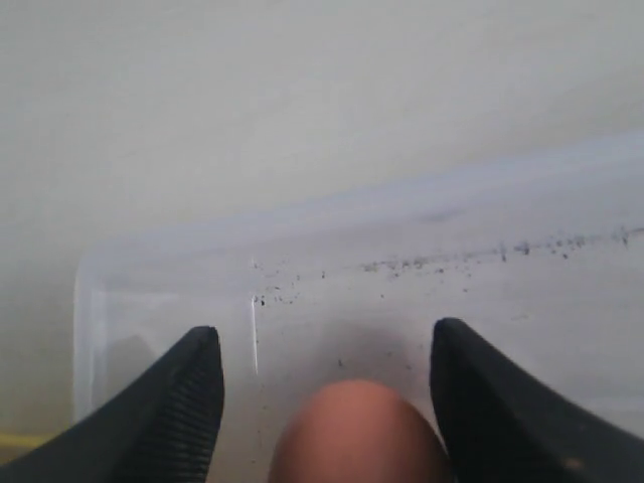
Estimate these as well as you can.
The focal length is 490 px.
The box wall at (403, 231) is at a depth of 0.143 m.
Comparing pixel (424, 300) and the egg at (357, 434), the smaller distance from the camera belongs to the egg at (357, 434).
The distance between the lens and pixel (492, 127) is 0.138 m.
